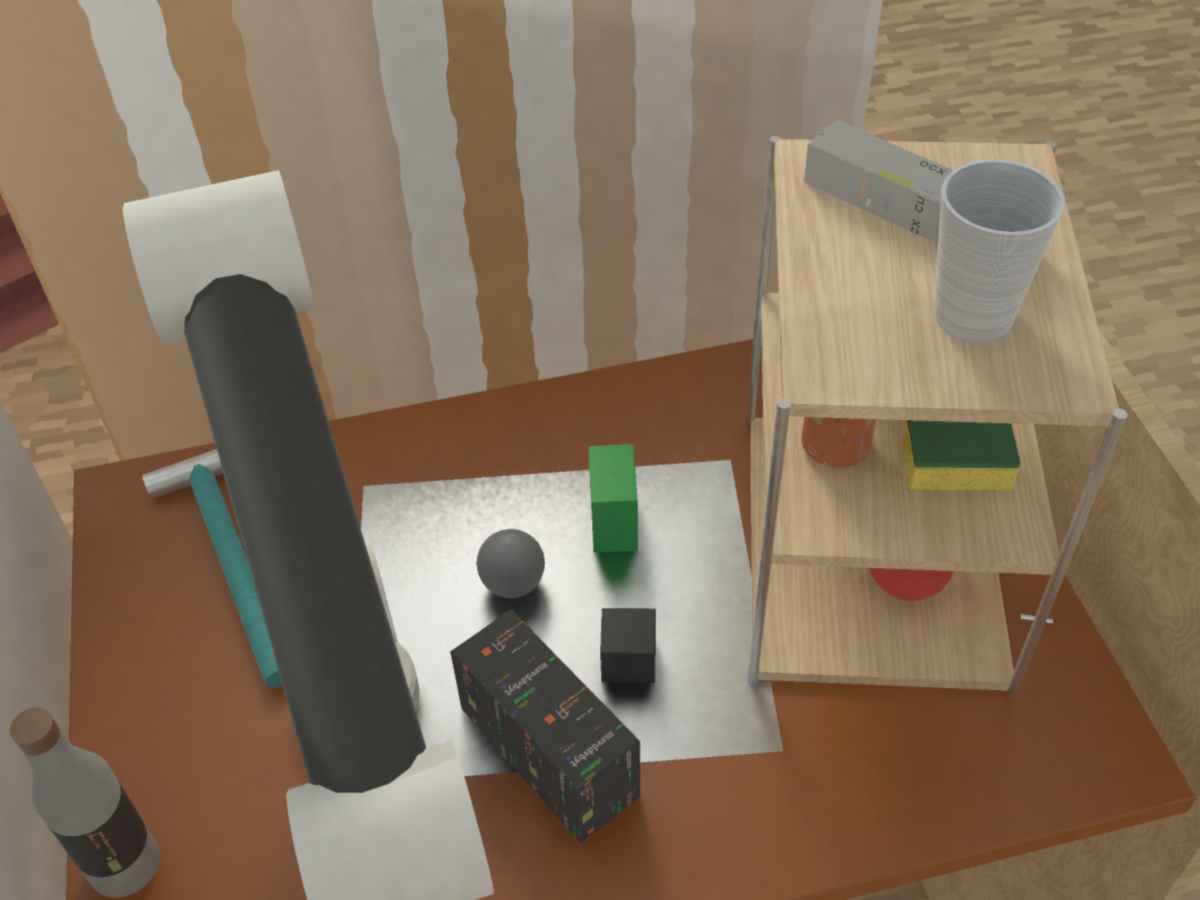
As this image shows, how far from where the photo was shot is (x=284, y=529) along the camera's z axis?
755 millimetres

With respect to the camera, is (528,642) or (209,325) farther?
(528,642)

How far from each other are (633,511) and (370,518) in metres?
0.281

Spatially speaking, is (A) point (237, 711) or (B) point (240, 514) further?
(A) point (237, 711)

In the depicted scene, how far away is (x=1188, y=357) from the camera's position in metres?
2.762

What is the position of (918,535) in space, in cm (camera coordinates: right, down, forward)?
(26.3, 7.1, 111.1)

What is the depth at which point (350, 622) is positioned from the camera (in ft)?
2.453

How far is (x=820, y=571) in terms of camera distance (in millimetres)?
1310

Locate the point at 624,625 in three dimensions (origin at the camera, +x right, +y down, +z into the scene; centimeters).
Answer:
(2.2, 16.0, 123.1)

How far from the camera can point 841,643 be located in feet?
4.118

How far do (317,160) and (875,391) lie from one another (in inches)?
30.12

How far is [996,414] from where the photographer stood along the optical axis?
962 millimetres

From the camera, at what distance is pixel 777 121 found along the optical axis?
158.8 cm

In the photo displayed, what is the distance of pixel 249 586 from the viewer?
130.3 cm

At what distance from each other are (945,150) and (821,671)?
47.7 centimetres

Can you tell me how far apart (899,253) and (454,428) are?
574 mm

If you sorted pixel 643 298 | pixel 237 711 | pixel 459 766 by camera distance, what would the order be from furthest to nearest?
pixel 643 298, pixel 237 711, pixel 459 766
